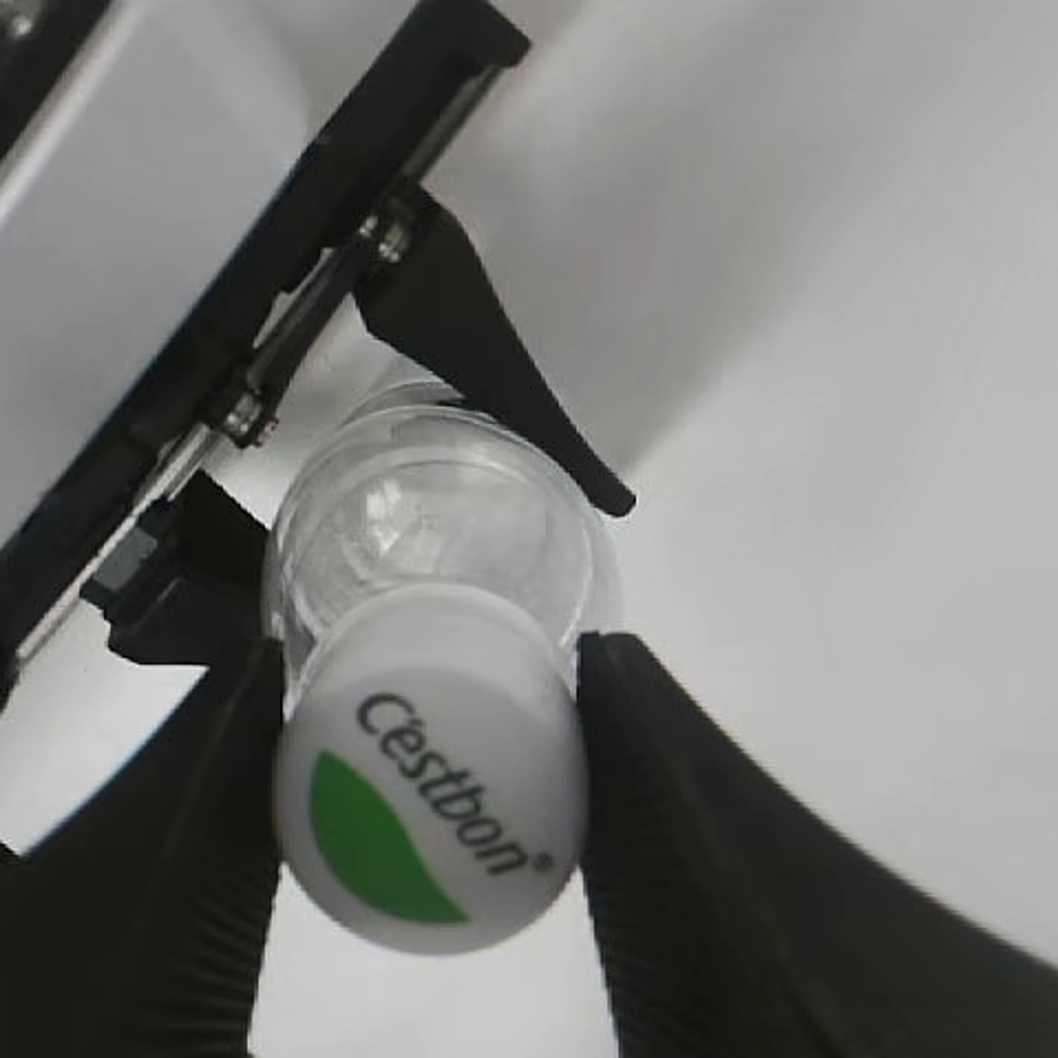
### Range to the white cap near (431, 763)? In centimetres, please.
about 9.6 cm

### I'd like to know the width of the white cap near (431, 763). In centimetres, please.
about 2.8 cm

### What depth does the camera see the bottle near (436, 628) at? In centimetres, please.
about 10.3 cm

